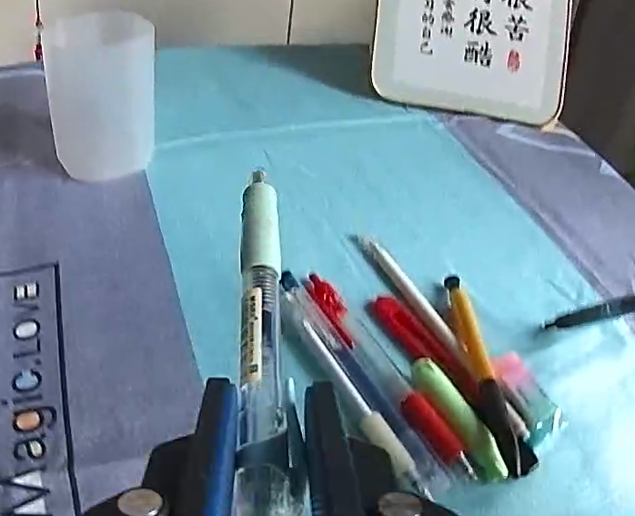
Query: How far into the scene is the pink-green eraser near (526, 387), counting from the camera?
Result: 25.2cm
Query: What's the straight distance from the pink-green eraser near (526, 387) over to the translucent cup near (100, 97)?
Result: 28.7cm
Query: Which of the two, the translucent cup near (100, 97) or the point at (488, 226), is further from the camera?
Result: The point at (488, 226)
